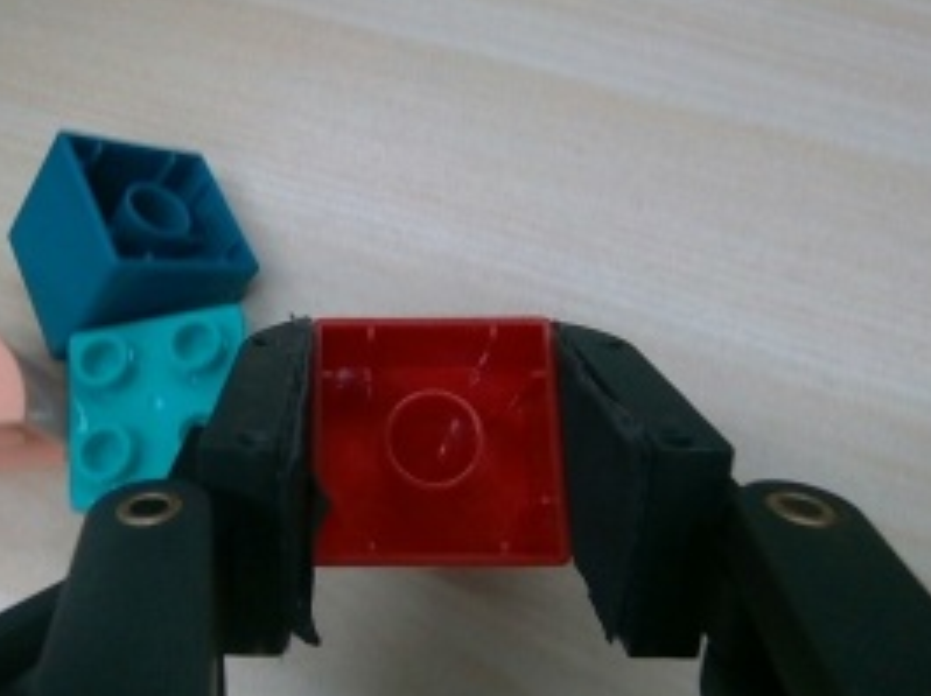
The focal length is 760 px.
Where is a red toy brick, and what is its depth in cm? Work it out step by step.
Location: (439, 442)
Edges: (441, 320), (441, 564)
Size in pixels = 564 - 320 = 244 px
Actual size: about 3.2 cm
Depth = focal length * actual size / size in pixels = 760 * 3.2 / 244 = 10.0 cm
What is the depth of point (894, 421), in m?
0.135
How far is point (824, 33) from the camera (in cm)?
16.8
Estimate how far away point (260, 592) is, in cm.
7.6
